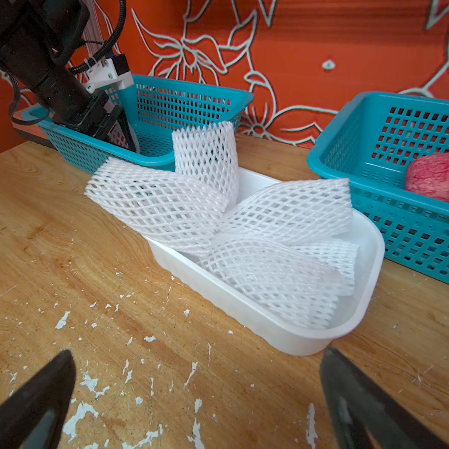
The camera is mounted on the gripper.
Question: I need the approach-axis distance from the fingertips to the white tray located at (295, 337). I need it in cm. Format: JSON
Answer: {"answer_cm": 7.3}

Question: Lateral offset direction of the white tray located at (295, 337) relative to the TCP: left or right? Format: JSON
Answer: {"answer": "right"}

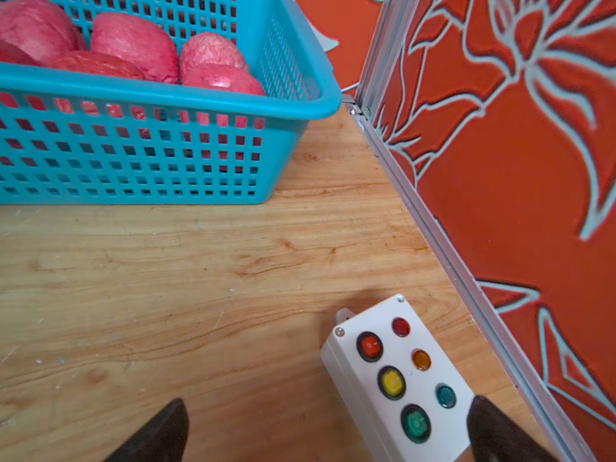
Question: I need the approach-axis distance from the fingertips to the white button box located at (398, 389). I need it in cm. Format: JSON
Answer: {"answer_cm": 4.6}

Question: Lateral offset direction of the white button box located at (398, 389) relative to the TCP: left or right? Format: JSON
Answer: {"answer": "right"}

